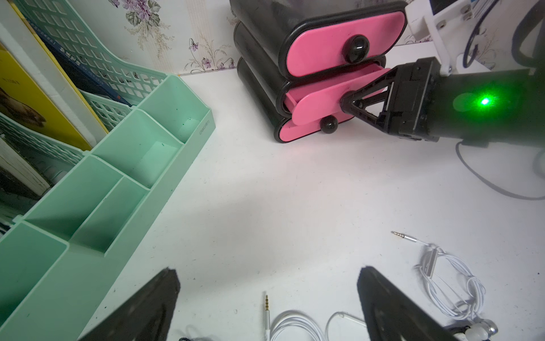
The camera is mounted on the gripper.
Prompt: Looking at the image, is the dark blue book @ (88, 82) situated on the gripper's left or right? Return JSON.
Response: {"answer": "left"}

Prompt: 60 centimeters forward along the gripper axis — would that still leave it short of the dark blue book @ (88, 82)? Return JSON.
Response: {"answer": false}

